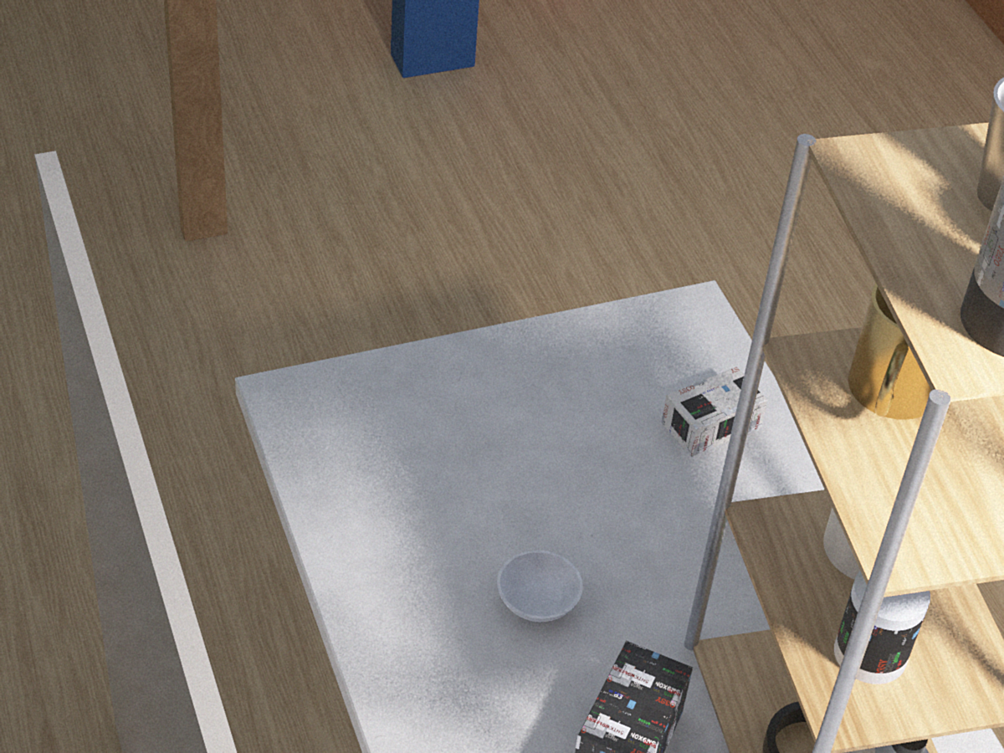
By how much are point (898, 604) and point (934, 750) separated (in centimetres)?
33.6

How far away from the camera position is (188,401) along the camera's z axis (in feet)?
9.53

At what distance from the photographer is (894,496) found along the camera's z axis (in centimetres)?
147.2

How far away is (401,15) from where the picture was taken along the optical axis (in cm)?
341.6

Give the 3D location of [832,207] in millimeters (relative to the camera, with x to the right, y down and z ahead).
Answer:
(575, -293, 3322)

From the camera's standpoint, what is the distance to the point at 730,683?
1.85 m

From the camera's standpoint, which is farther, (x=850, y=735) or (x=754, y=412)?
(x=754, y=412)

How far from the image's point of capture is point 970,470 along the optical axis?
1.50 m

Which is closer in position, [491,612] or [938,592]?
[938,592]

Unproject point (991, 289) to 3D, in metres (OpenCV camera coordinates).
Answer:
(0.323, -0.057, 1.259)

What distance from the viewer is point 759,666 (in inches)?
73.62

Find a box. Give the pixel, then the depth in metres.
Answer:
[708,412], 2.051 metres

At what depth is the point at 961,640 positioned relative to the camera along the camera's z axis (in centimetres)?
164.4

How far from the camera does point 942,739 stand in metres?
1.83

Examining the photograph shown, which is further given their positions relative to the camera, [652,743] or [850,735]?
[652,743]

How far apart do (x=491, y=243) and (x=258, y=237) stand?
0.39m

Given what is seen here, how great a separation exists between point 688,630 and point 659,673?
0.11 meters

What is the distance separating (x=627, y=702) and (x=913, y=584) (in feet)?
1.34
